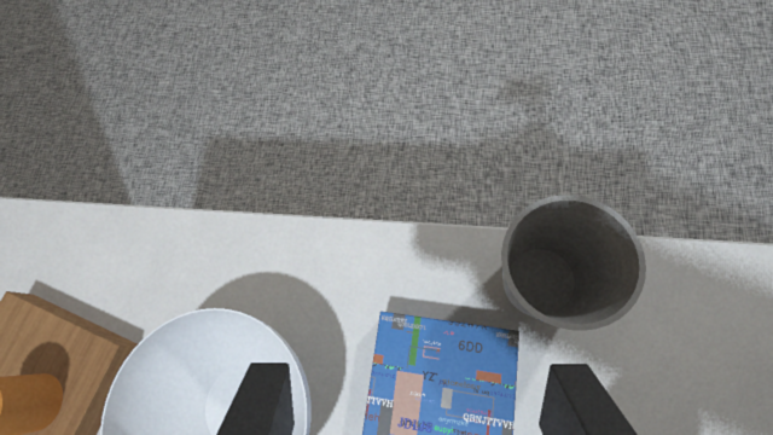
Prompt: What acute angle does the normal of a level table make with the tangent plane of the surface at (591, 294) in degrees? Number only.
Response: 8

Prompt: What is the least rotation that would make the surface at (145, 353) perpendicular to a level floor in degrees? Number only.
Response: 11

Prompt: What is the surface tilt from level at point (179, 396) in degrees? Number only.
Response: 47

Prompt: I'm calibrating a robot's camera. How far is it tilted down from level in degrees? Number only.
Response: 72

